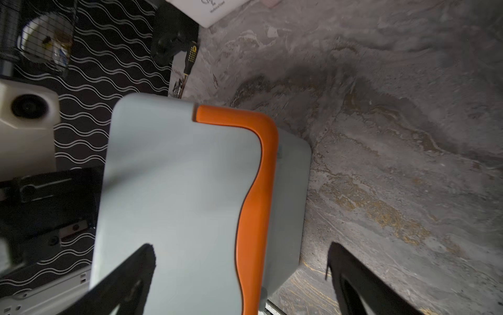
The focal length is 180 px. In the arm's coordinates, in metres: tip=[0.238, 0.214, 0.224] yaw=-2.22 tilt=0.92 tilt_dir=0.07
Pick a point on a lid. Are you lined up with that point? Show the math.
Lid: at (176, 190)
Spot straight below the gripper: (340, 213)
Gap right in the image ≈ -0.079 m
Gap up in the image ≈ 0.030 m
Image right, in the arm's axes = (cos(yaw), sin(yaw)) = (cos(-2.22), sin(-2.22)) = (-0.605, -0.797)
Image up, in the arm's axes = (-sin(yaw), cos(yaw)) = (0.797, -0.605)
Move = gap right × image right + gap up × image up = -0.079 × (-0.605, -0.797) + 0.030 × (0.797, -0.605) = (0.072, 0.045) m
New position = tip + move = (0.238, 0.214) + (0.072, 0.045) = (0.310, 0.259) m
Distance to move = √(0.072² + 0.045²) = 0.085 m
Lined up (within 0.02 m)? 0.085 ≥ 0.02, so no
